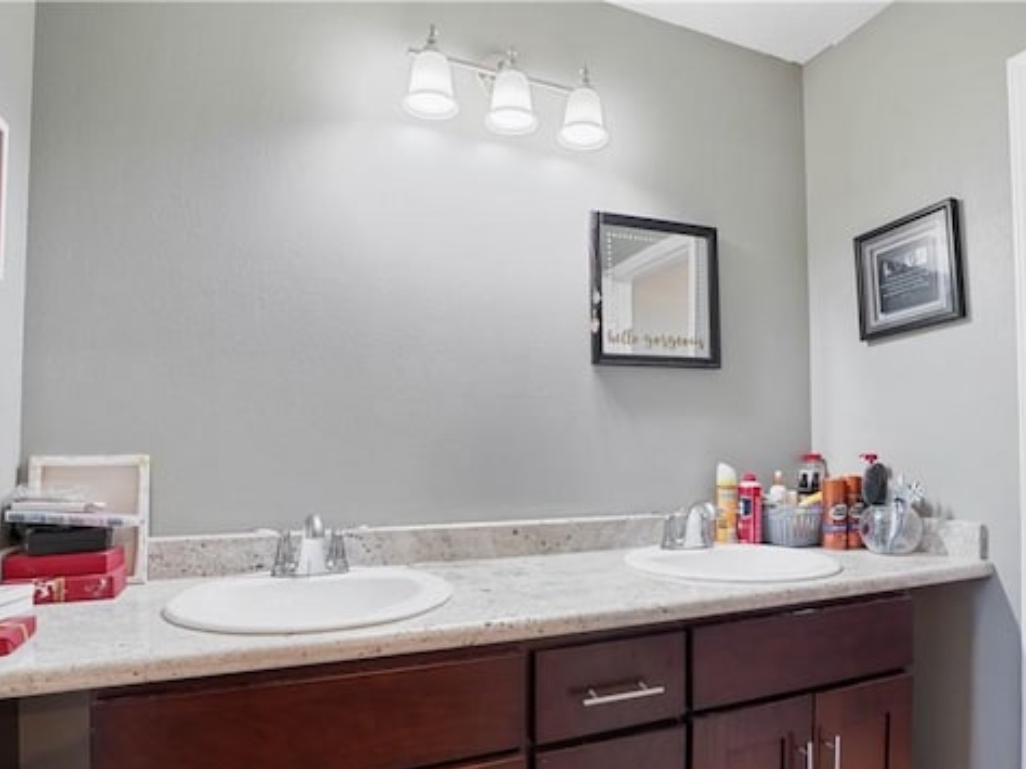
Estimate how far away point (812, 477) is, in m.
1.850
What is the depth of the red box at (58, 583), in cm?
107.1
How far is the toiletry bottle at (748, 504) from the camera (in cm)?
172.9
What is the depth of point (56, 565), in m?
1.066
